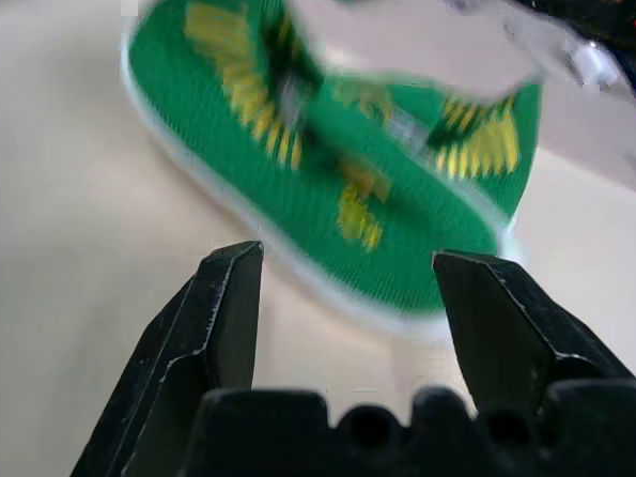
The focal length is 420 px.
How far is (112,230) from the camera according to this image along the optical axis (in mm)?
146

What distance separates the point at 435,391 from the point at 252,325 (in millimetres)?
46

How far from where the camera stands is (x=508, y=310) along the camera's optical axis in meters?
0.073

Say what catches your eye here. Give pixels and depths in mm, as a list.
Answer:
- shoes [337, 174]: 161 mm

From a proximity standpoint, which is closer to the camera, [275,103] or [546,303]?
[546,303]

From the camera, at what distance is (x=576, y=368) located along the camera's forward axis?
6.2 centimetres

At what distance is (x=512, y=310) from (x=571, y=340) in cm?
1.0

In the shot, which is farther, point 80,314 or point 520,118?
point 520,118

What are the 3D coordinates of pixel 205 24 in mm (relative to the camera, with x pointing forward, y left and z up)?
(153, 41, 78)

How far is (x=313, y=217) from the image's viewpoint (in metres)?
0.154

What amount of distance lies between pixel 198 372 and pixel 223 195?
100 millimetres

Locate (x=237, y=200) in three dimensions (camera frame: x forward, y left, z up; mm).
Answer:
(154, 29, 14)

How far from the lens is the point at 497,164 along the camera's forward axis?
0.190 meters

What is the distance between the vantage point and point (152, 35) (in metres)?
0.151

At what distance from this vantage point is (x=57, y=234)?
138 mm

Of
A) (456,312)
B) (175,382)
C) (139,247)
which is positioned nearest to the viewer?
(175,382)

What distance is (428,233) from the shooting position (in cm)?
16.0

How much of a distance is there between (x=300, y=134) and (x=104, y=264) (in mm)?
83
